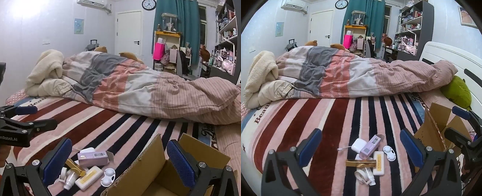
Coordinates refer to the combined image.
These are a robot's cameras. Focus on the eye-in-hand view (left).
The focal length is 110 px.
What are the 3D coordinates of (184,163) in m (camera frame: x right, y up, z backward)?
(0.054, -0.052, -0.070)

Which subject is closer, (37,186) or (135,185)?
(37,186)

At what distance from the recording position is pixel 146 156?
6.10 inches

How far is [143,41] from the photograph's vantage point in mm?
2822

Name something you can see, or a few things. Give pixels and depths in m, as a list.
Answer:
- white soap case [89, 177]: 0.238 m
- purple box [94, 158]: 0.273 m
- gold bar [75, 167]: 0.248 m
- small white bottle [70, 181]: 0.215 m

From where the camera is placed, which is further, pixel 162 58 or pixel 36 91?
pixel 162 58

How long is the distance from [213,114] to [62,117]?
2.317ft

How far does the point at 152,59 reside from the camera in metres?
2.860

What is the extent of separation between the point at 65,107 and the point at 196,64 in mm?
2791

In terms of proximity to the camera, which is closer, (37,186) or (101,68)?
(37,186)

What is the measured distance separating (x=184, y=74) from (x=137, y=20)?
2.127 m

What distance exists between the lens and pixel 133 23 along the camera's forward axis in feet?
8.989

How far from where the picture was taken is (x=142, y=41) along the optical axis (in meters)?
2.839

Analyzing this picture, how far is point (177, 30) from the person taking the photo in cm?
205.4

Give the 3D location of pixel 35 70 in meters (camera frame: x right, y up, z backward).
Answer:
(-0.593, 0.209, -0.613)

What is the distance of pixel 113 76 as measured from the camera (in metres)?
0.611

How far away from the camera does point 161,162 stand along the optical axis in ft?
0.630

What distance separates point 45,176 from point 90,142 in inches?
13.40
